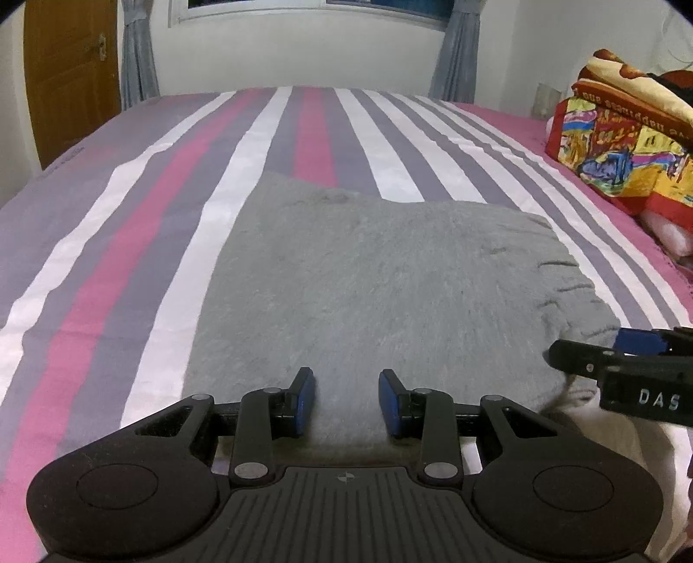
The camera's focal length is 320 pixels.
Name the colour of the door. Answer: Brown
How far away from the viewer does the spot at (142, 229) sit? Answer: About 30.4 centimetres.
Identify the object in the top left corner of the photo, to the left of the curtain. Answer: It is a wooden door with a handle.
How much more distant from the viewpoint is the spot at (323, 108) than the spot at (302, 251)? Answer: About 53.6 centimetres.
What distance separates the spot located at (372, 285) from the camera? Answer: About 20.5 centimetres.
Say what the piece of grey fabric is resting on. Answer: The grey fabric is resting on a bed with a striped cover.
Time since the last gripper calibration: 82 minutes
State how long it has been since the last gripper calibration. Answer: 82 minutes
